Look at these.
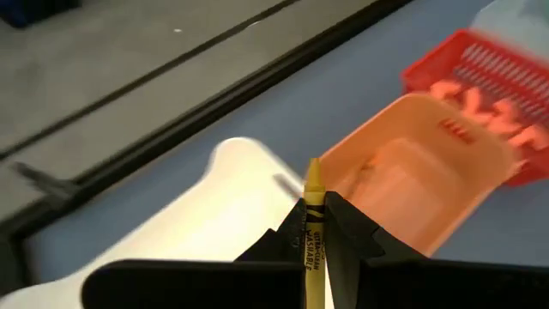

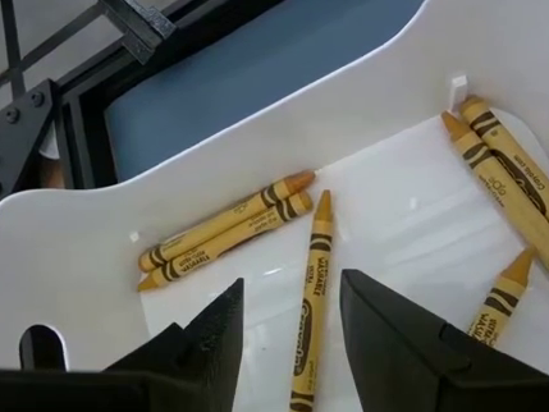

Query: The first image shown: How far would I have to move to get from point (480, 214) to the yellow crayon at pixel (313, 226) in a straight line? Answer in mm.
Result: 238
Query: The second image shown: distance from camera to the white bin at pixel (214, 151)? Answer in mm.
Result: 146
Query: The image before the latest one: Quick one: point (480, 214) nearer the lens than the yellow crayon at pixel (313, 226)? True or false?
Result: False.
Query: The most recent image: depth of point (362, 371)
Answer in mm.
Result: 87
